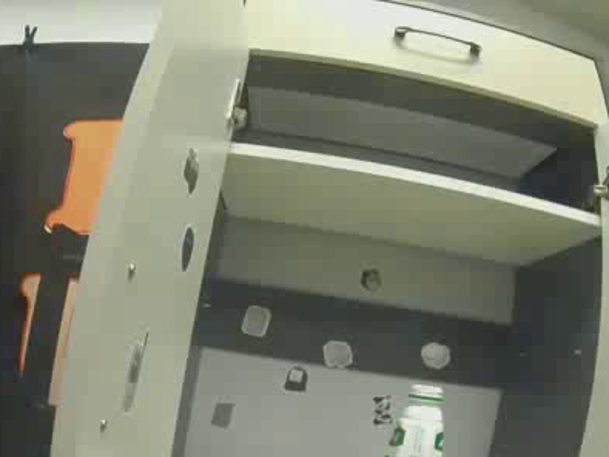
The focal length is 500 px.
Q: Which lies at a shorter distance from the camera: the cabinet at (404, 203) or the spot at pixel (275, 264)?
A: The cabinet at (404, 203).
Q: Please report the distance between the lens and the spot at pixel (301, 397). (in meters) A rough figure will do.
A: 0.70 m.
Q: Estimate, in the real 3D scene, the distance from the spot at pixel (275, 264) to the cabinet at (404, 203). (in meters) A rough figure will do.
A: 0.25 m.
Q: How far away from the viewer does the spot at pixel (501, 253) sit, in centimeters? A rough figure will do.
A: 75 cm.
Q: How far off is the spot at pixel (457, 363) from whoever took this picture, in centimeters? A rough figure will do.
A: 74 cm.
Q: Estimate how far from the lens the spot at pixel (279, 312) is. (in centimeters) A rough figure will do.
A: 74 cm.
